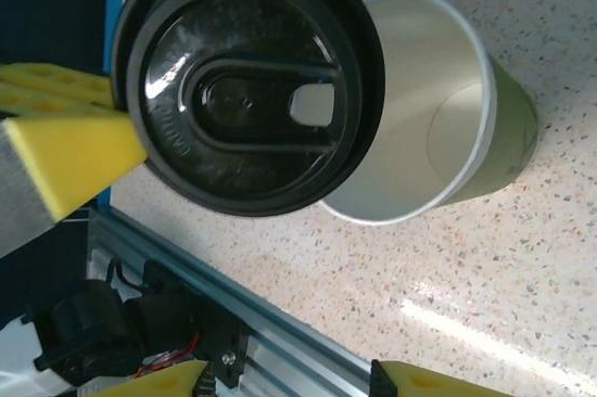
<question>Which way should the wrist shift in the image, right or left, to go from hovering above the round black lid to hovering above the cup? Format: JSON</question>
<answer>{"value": "right"}</answer>
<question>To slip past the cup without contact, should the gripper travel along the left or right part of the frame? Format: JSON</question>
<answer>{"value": "left"}</answer>
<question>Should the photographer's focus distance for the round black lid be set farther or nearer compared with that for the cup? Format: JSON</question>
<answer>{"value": "nearer"}</answer>
